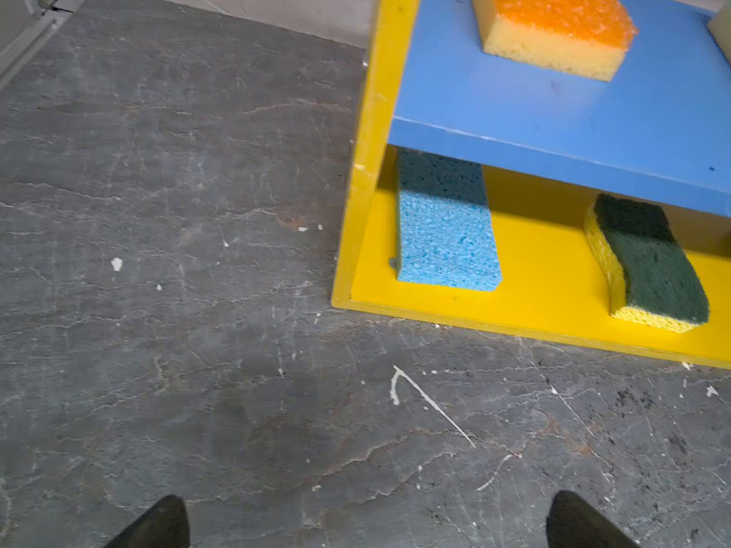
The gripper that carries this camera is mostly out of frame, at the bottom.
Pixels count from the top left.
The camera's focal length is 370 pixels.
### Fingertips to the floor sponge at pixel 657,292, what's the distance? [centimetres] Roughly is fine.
about 30 cm

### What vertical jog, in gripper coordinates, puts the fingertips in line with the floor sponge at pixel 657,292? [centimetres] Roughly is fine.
down by 3 cm

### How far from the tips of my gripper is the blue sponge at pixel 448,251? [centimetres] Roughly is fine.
about 21 cm

